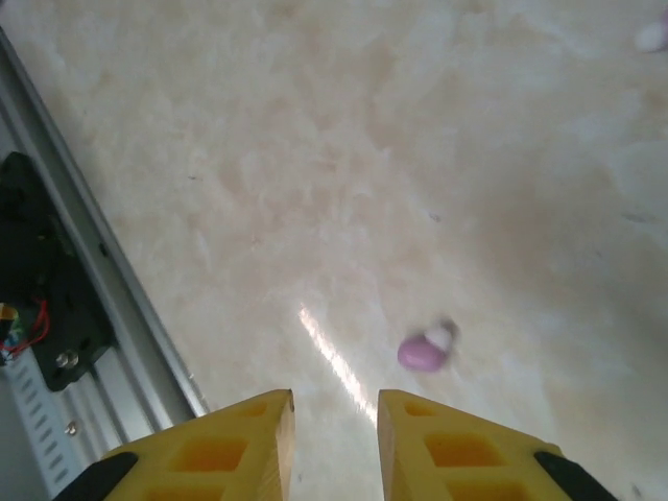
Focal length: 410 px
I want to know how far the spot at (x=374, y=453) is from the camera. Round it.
about 21cm
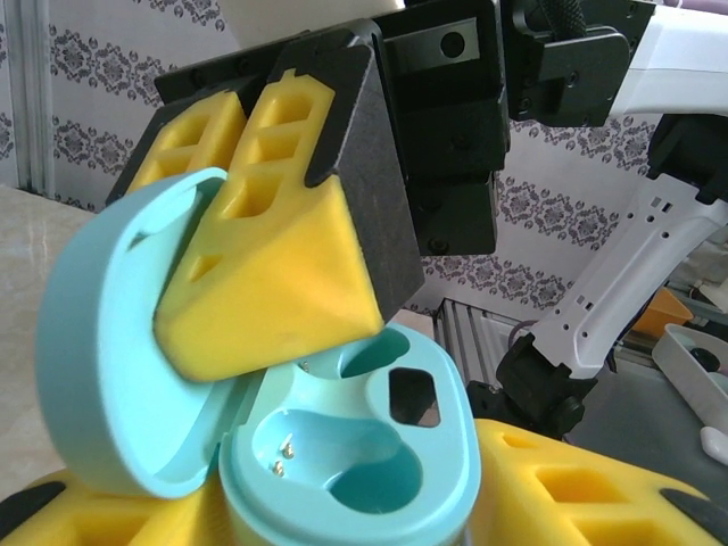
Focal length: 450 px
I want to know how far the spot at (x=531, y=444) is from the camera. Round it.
about 8cm
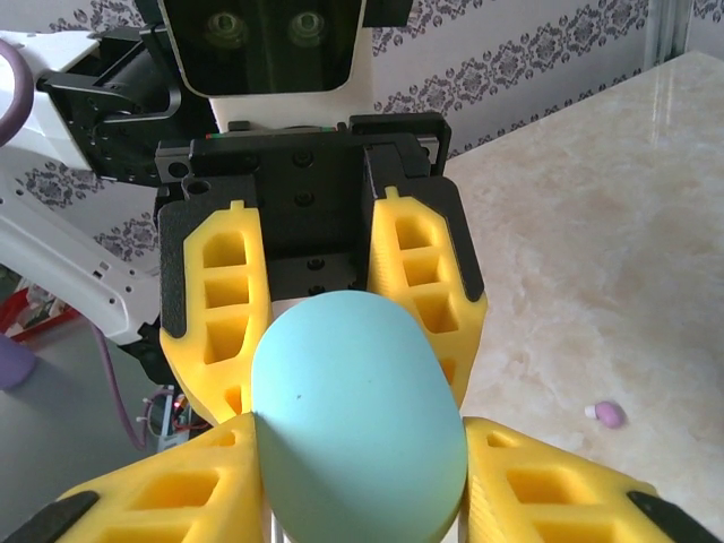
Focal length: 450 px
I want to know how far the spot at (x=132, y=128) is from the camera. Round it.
about 21cm
